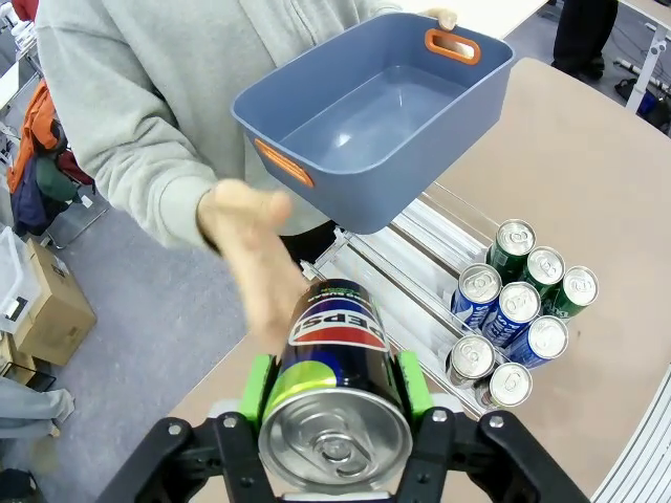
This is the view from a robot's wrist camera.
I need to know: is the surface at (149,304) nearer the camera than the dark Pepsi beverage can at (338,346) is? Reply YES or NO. NO
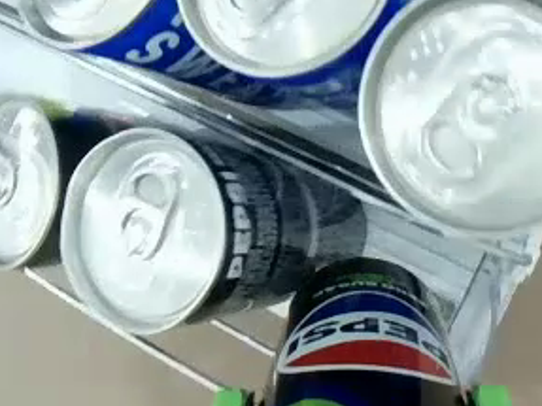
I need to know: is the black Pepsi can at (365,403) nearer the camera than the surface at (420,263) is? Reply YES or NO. YES
